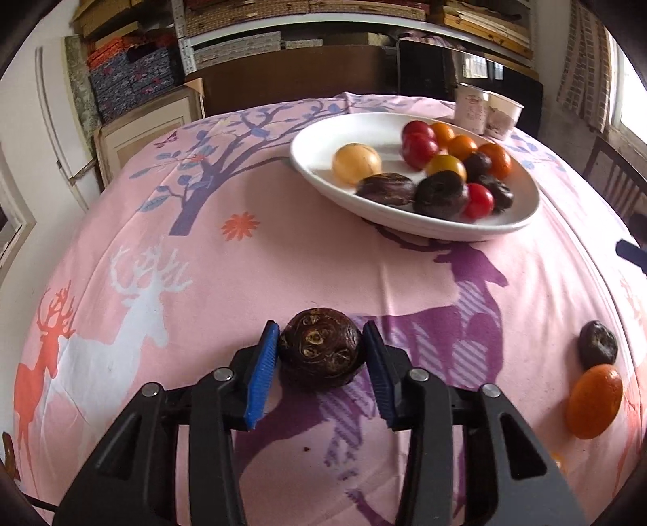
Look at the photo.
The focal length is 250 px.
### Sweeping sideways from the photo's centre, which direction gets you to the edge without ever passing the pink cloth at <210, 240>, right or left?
Right

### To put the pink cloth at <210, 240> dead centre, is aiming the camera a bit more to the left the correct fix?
Yes

